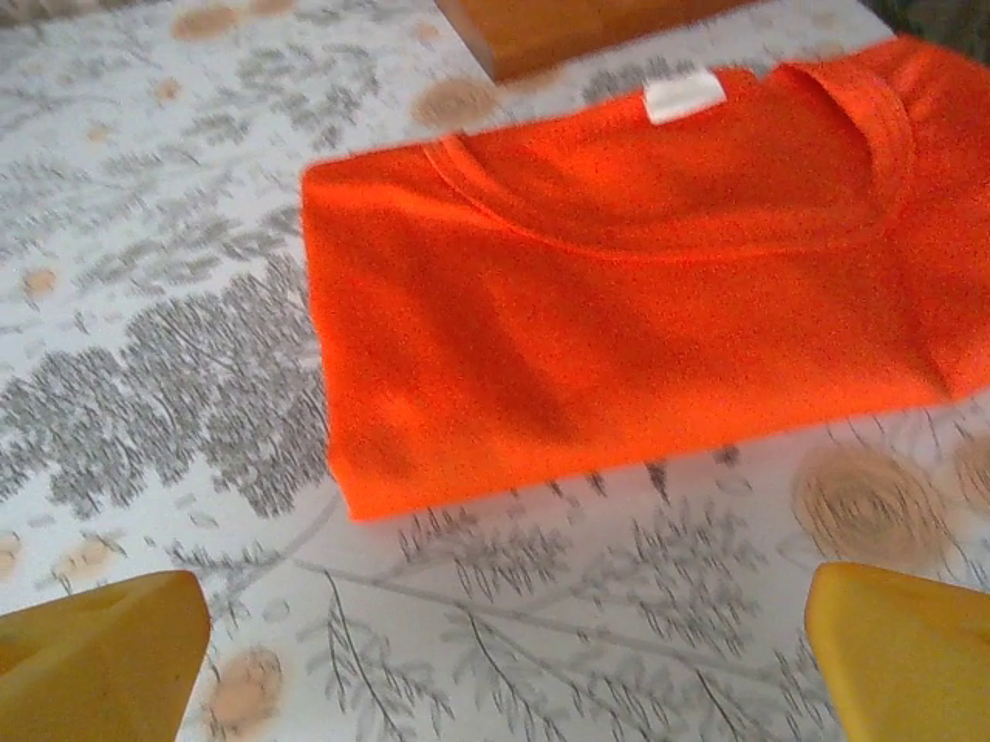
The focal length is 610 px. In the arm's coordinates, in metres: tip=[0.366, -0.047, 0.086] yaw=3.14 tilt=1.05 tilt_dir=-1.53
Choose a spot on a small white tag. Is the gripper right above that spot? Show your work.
Small white tag: pixel (675, 99)
Spot straight below the gripper: (532, 674)
Error right in the image ≈ 0.060 m
Error up in the image ≈ 0.170 m
Image right, in the arm's axes = (cos(yaw), sin(yaw)) = (cos(3.14), sin(3.14)) = (-1.000, 0.002)
Image up, in the arm's axes = (-sin(yaw), cos(yaw)) = (-0.002, -1.000)
Move = error right × image right + error up × image up = 0.060 × (-1.000, 0.002) + 0.170 × (-0.002, -1.000) = (-0.060, -0.170) m
New position = tip + move = (0.366, -0.047) + (-0.060, -0.170) = (0.306, -0.217) m
Length of the move = √((-0.060)² + (-0.170)²) = 0.180 m
Lined up (within 0.02 m)? 0.180 ≥ 0.02, so no
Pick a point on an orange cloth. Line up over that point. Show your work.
Orange cloth: pixel (593, 289)
Spot straight below the gripper: (532, 674)
Error right in the image ≈ 0.024 m
Error up in the image ≈ 0.096 m
Image right, in the arm's axes = (cos(yaw), sin(yaw)) = (cos(3.14), sin(3.14)) = (-1.000, 0.002)
Image up, in the arm's axes = (-sin(yaw), cos(yaw)) = (-0.002, -1.000)
Move = error right × image right + error up × image up = 0.024 × (-1.000, 0.002) + 0.096 × (-0.002, -1.000) = (-0.024, -0.096) m
New position = tip + move = (0.366, -0.047) + (-0.024, -0.096) = (0.342, -0.143) m
Length of the move = √((-0.024)² + (-0.096)²) = 0.099 m
Lined up before moving (within 0.02 m)? 0.099 ≥ 0.02, so no
